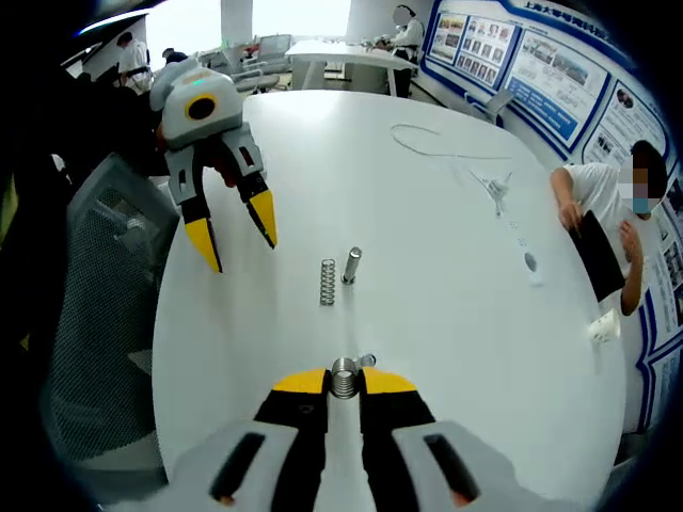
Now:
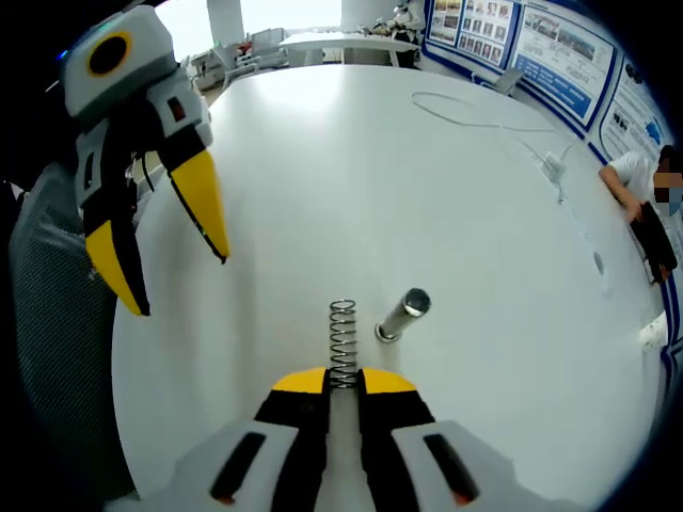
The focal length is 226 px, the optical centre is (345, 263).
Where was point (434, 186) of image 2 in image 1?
[387, 202]
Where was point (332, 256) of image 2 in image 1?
[319, 238]
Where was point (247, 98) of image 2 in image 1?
[259, 117]
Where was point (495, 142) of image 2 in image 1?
[449, 169]
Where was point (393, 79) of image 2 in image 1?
[379, 109]
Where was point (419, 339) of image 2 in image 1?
[364, 285]
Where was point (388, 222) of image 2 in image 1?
[353, 222]
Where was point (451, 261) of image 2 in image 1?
[389, 247]
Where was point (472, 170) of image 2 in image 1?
[419, 191]
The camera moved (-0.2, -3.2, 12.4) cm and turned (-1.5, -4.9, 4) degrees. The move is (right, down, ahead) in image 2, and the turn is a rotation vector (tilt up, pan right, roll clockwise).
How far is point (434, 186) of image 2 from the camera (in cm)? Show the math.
In image 1: (387, 202)
Lens distortion: too large to triangulate
Depth by eye ≈ 19.8 cm
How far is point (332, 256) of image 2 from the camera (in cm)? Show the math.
In image 1: (319, 238)
Lens distortion: small
With the camera's turn undone = (319, 238) rotated by (1.5, 4.9, -4) degrees = (336, 233)
Parallax in y = 233 − 256 = -23 px
Pixels from centre = 233 − 263 = -30 px
Depth = (focal length × move down − pixels from centre × move ahead) ÷ parallax = (226 × (-3.2) − (-30) × 12.4) ÷ (-23) = (-723.2 − (-372)) ÷ (-23) = -351.2 ÷ (-23) = 15.3 cm
